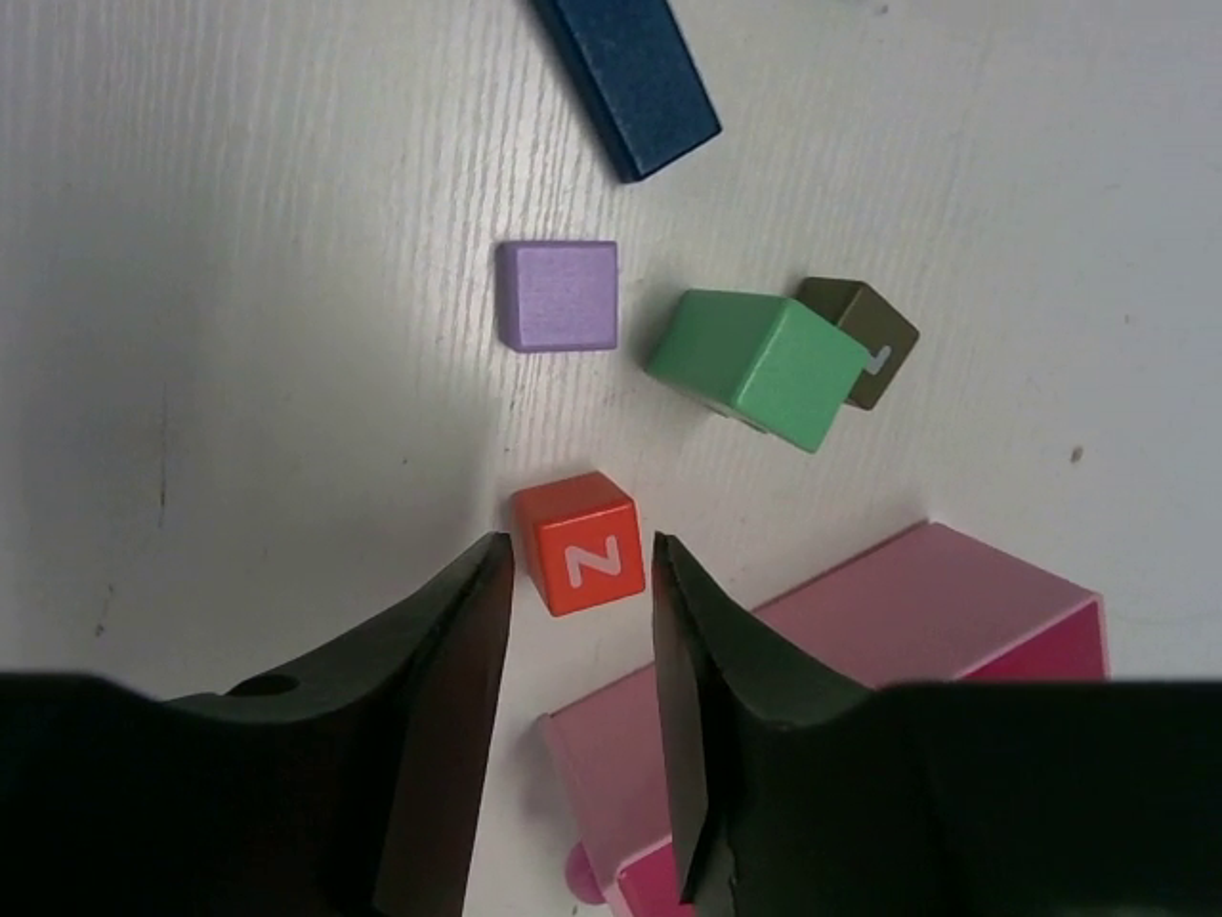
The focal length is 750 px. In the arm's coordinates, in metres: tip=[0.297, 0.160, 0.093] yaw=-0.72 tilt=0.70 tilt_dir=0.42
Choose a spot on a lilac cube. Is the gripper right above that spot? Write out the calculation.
Lilac cube: pixel (558, 287)
Going straight down, the gripper lands at: (497, 456)
Offset right in the picture: about 0.015 m
Offset up in the picture: about 0.051 m
Picture right, in the arm's axes = (cos(yaw), sin(yaw)) = (cos(-0.72), sin(-0.72)) = (0.752, -0.659)
Picture up, in the arm's axes = (-sin(yaw), cos(yaw)) = (0.659, 0.752)
Move = offset right * picture right + offset up * picture up = 0.015 * (0.752, -0.659) + 0.051 * (0.659, 0.752) = (0.045, 0.028) m
New position = tip + move = (0.297, 0.160) + (0.045, 0.028) = (0.342, 0.188) m
Distance to move = sqrt(0.045^2 + 0.028^2) = 0.053 m
Lined up (within 0.02 m)? 0.053 >= 0.02, so no
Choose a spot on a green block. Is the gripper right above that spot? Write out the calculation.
Green block: pixel (774, 363)
Going straight down, the gripper lands at: (497, 456)
Offset right in the picture: about 0.056 m
Offset up in the picture: about 0.033 m
Picture right, in the arm's axes = (cos(yaw), sin(yaw)) = (cos(-0.72), sin(-0.72)) = (0.752, -0.659)
Picture up, in the arm's axes = (-sin(yaw), cos(yaw)) = (0.659, 0.752)
Move = offset right * picture right + offset up * picture up = 0.056 * (0.752, -0.659) + 0.033 * (0.659, 0.752) = (0.064, -0.012) m
New position = tip + move = (0.297, 0.160) + (0.064, -0.012) = (0.361, 0.148) m
Distance to move = sqrt(0.064^2 + (-0.012)^2) = 0.065 m
Lined up (within 0.02 m)? 0.065 >= 0.02, so no
